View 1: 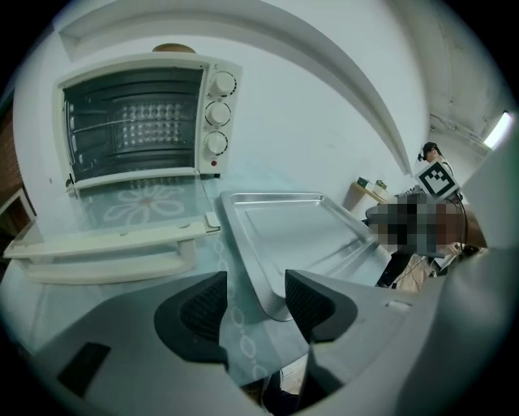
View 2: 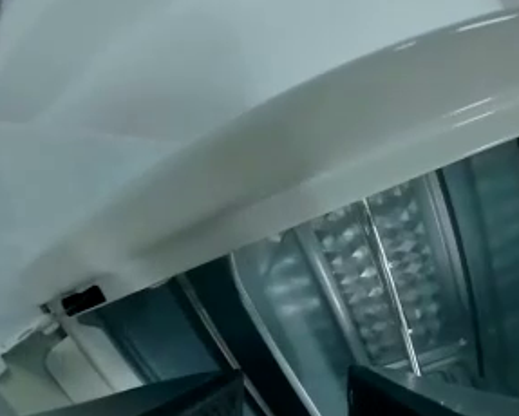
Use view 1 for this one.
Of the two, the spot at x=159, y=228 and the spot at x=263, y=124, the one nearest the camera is the spot at x=159, y=228.
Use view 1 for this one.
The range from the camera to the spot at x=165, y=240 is 7.7 cm.
